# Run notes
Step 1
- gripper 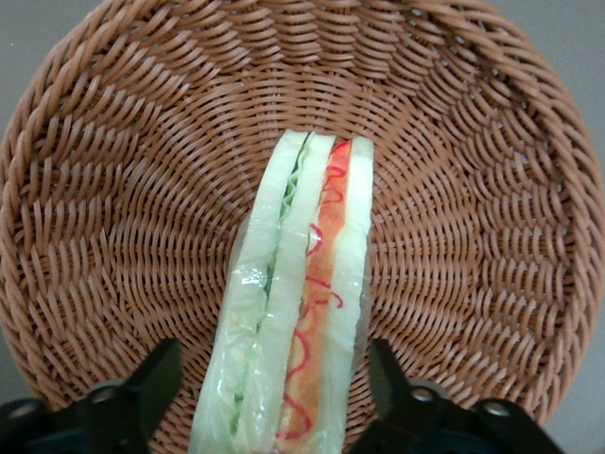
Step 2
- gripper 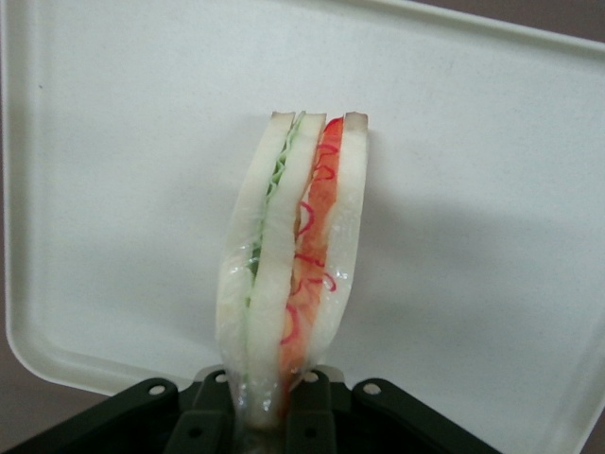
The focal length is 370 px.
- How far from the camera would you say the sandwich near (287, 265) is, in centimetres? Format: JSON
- {"estimate_cm": 13}
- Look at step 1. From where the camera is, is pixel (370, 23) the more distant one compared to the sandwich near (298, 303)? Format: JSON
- {"estimate": true}
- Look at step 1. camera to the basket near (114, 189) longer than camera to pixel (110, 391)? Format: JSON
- {"estimate": true}
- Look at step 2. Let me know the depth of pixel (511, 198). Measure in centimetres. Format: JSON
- {"estimate_cm": 20}
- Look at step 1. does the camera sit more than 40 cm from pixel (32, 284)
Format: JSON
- {"estimate": false}
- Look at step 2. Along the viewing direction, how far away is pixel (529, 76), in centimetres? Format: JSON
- {"estimate_cm": 19}
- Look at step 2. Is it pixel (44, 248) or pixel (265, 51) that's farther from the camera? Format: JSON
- {"estimate": "pixel (44, 248)"}
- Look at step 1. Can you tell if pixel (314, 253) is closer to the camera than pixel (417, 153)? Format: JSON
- {"estimate": true}
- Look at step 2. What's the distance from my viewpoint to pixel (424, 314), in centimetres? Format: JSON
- {"estimate_cm": 23}
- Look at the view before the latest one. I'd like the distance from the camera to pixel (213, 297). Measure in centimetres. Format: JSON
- {"estimate_cm": 22}
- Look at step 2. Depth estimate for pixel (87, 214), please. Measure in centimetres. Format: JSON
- {"estimate_cm": 23}
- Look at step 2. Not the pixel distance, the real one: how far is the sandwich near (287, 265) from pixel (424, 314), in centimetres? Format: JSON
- {"estimate_cm": 13}
